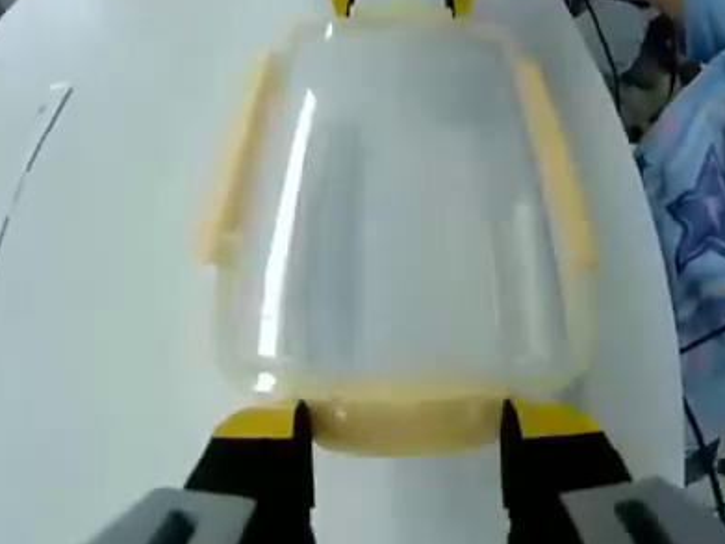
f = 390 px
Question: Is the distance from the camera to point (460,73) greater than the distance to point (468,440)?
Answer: Yes

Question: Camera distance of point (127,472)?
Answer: Roughly 19.0 cm

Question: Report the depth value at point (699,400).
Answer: Roughly 24.0 cm

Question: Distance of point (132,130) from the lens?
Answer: Roughly 28.3 cm

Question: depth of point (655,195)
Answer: Roughly 29.5 cm

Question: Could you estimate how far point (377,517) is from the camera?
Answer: Roughly 18.1 cm

